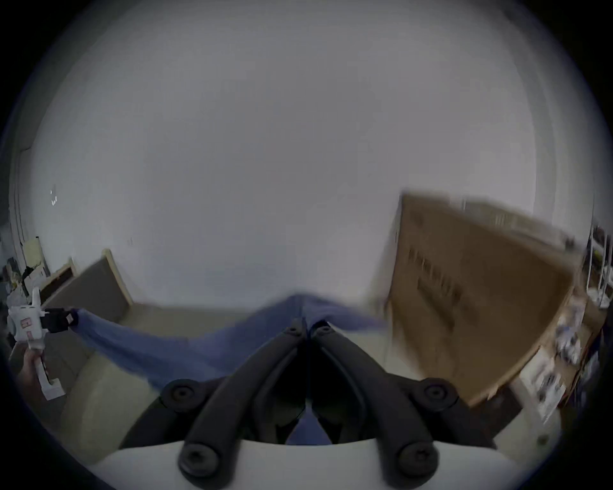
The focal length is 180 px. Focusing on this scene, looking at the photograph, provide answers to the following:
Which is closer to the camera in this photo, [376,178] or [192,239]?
[376,178]

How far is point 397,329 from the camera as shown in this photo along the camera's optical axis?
0.58 metres

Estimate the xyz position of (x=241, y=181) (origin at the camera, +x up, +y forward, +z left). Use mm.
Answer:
(213, 555, 215)

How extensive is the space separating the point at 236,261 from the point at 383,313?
0.63m

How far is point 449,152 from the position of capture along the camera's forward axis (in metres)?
0.51

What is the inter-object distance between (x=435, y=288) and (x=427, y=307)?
73mm

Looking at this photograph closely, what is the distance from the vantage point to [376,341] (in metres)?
0.54

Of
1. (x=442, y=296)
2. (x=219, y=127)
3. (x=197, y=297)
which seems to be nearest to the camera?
(x=442, y=296)

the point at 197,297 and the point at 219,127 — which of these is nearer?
the point at 219,127

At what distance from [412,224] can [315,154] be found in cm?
39.6

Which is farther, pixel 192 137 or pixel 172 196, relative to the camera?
pixel 172 196

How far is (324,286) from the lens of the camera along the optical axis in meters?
0.74

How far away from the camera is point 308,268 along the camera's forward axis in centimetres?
69.8

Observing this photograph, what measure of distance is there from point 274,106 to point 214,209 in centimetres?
40.9

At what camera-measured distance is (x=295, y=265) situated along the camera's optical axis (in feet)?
2.27

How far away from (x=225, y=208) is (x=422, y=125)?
78.1 centimetres

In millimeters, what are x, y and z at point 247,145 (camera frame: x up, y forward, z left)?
(321, 510, 189)

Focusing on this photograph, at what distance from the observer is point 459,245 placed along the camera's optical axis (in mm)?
326

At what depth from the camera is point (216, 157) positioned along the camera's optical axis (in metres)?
0.52

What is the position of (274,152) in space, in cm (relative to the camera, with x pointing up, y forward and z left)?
(29.4, 52.4, 10.3)

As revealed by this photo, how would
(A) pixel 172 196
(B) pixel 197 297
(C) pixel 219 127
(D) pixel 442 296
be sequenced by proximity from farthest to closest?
(B) pixel 197 297
(A) pixel 172 196
(C) pixel 219 127
(D) pixel 442 296

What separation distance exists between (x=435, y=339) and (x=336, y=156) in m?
0.64

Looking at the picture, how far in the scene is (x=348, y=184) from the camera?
571 millimetres
